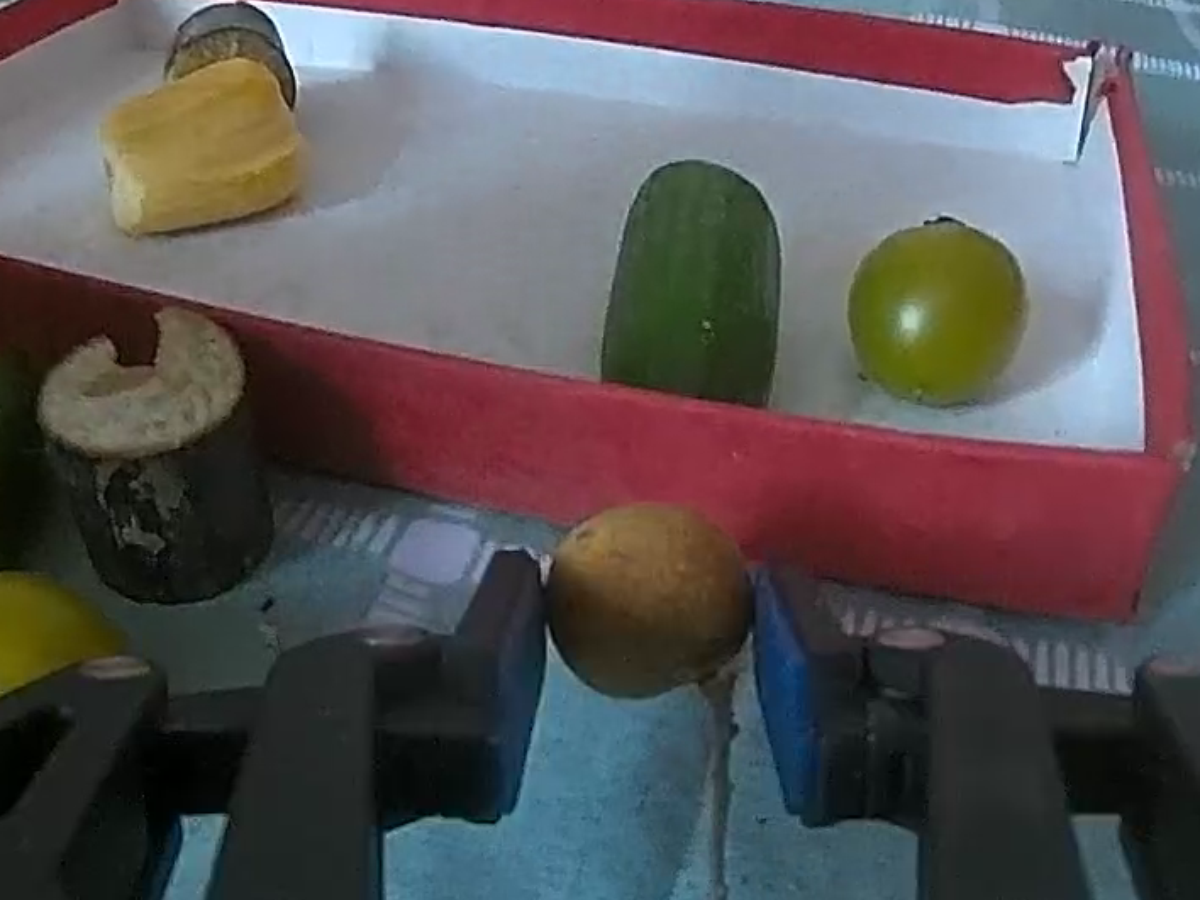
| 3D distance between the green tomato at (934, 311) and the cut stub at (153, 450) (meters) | 0.137 |
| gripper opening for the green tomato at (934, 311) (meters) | 0.034 |
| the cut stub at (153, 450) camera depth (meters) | 0.176 |
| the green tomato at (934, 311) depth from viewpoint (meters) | 0.227 |
